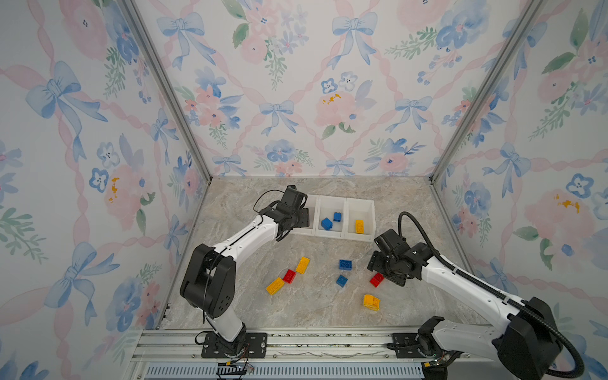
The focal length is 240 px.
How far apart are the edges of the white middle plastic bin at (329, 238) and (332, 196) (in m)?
0.187
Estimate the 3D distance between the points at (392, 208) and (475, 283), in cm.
64.7
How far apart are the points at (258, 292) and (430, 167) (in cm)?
103.1
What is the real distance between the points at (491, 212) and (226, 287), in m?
0.969
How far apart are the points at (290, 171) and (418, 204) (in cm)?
64.9
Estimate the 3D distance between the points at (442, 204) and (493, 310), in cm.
83.7
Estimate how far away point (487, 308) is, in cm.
45.3
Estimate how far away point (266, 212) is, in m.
0.648
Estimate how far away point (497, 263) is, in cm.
85.0
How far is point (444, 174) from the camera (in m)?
1.202
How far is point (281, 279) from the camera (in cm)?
87.3
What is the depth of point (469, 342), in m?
0.541
